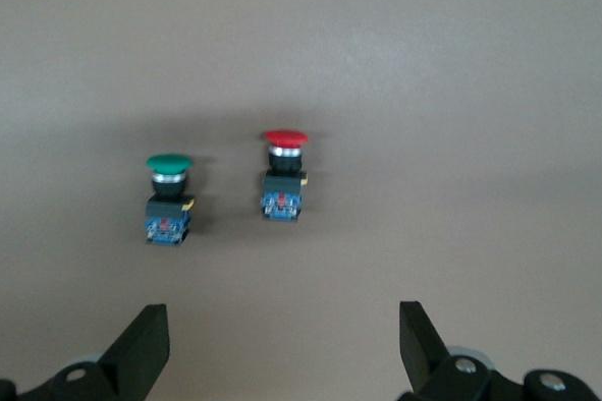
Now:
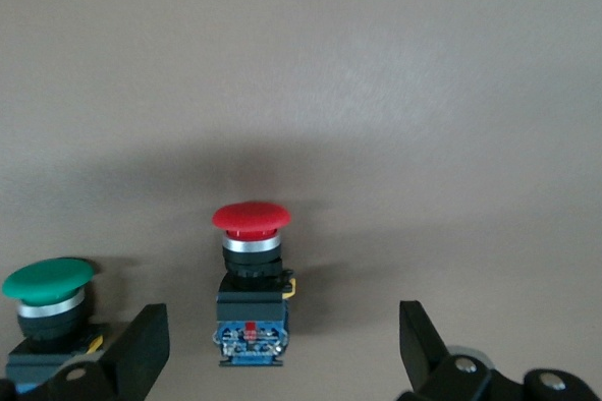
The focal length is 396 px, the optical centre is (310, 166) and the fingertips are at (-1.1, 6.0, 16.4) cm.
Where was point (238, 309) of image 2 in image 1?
[275, 186]
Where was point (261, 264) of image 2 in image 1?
[290, 162]
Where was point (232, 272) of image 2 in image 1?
[273, 166]
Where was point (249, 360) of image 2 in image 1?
[278, 217]
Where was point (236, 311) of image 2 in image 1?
[274, 187]
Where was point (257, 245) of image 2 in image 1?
[288, 152]
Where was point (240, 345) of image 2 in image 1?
[275, 207]
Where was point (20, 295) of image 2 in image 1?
[157, 168]
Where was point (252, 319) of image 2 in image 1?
[282, 192]
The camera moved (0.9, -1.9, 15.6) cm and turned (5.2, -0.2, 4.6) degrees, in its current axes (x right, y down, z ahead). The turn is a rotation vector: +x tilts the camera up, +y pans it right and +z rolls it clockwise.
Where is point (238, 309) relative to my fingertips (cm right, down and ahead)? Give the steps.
Same point in image 1: (275, 186)
Lens distortion: small
Without the rotation = (275, 186) rotated by (-5.2, 0.2, -4.6) degrees = (279, 225)
Parallax in y = 225 - 309 = -84 px
Pixels from centre = 225 - 166 = 59 px
Depth = (focal length * move down - pixels from centre * move ahead) / parallax = (396 * (-1.9) - 59 * 15.6) / (-84) = (-752.4 - 920.4) / (-84) = -1672.8 / (-84) = 19.9 cm
Right of the camera = (x - centre x) * depth / focal length = (238 - 310) * 19.9 / 396 = -3.6 cm
Down from the camera = (y - centre y) * depth / focal length = (309 - 166) * 19.9 / 396 = 7.2 cm
From the fingertips = (right, down, depth) - fingertips = (-3.6, 7.2, 19.9) - (-1.1, 6.0, 16.4) = (-2.5, 1.2, 3.5) cm
Is that point where the fingertips would close? no
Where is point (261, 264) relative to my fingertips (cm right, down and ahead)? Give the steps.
Same point in image 1: (290, 162)
Lens distortion: small
Without the rotation = (290, 162) rotated by (-5.2, 0.2, -4.6) degrees = (293, 200)
Parallax in y = 200 - 264 = -64 px
Pixels from centre = 200 - 166 = 34 px
Depth = (focal length * move down - pixels from centre * move ahead) / parallax = (396 * (-1.9) - 34 * 15.6) / (-64) = (-752.4 - 530.4) / (-64) = -1282.8 / (-64) = 20.0 cm
Right of the camera = (x - centre x) * depth / focal length = (261 - 310) * 20.0 / 396 = -2.5 cm
Down from the camera = (y - centre y) * depth / focal length = (264 - 166) * 20.0 / 396 = 4.9 cm
From the fingertips = (right, down, depth) - fingertips = (-2.5, 4.9, 20.0) - (-1.1, 6.0, 16.4) = (-1.4, -1.1, 3.6) cm
Is that point where the fingertips would close? no
